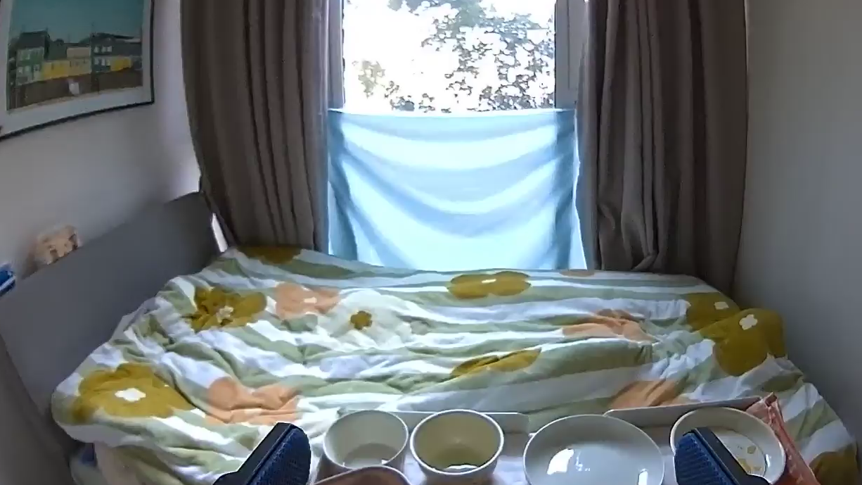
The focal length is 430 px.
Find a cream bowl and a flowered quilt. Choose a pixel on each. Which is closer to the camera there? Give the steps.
Cream bowl: at (458, 446), depth ≈ 55.7 cm
Flowered quilt: at (423, 338), depth ≈ 116.6 cm
Comparison: 55.7 < 116.6
Closer: cream bowl
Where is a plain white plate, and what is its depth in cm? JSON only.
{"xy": [593, 475], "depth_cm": 53.2}
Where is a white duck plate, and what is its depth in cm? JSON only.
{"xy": [740, 441], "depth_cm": 55.3}
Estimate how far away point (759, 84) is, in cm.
125.0
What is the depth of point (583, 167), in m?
1.559
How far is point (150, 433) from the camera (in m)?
0.586
